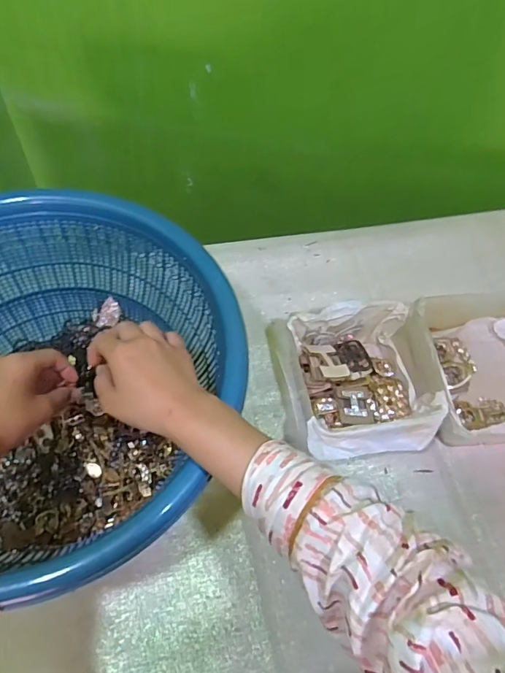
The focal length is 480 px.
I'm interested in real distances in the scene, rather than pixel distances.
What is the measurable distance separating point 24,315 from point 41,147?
78.8cm

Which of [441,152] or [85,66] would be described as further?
[441,152]

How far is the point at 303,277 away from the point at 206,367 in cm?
28.5

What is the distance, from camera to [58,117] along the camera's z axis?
3.740 ft

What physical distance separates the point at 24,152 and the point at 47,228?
82.3 cm

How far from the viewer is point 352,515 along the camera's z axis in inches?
11.86

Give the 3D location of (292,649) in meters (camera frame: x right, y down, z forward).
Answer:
(0.040, 0.314, 0.481)

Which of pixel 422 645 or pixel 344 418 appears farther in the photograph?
pixel 344 418

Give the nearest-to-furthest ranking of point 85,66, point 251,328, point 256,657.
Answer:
point 256,657 < point 251,328 < point 85,66

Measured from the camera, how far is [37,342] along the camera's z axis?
62.5cm

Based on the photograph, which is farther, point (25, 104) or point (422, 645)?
point (25, 104)

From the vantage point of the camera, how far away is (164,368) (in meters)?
0.381

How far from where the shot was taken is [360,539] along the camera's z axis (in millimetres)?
295

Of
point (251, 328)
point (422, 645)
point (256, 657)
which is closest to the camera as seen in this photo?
point (422, 645)

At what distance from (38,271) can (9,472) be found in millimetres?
233

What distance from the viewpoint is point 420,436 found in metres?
0.543

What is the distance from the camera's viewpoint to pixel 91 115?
1.137 metres

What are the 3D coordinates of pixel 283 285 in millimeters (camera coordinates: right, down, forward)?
(47, -78, 723)

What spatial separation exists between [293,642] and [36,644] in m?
0.252

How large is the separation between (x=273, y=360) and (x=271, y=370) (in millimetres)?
16

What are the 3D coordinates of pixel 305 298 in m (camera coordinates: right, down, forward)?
(0.080, -0.058, 0.719)

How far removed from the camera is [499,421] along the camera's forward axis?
618 millimetres

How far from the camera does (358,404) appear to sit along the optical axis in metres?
0.584
